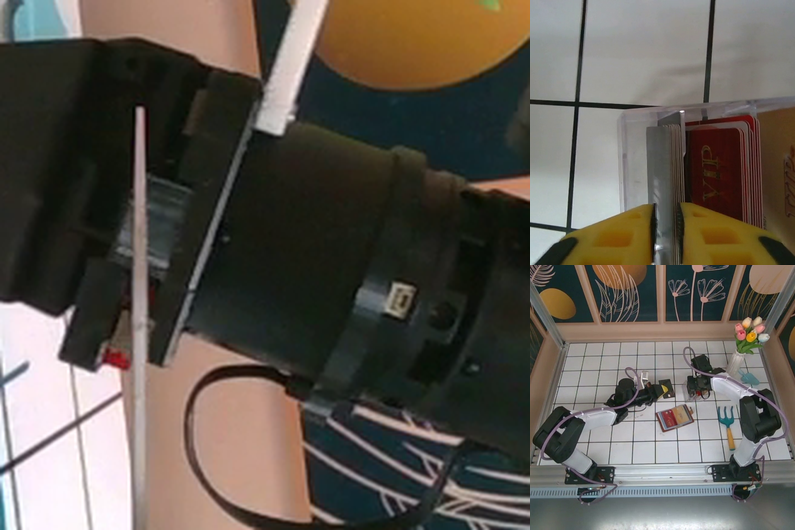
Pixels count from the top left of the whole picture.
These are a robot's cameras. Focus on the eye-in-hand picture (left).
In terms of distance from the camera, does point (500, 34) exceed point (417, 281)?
Yep
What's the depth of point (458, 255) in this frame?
196 mm
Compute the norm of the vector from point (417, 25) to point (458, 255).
510 mm
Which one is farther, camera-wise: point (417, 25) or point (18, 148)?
Point (417, 25)
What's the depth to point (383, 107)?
680 mm
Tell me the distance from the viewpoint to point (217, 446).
699 mm
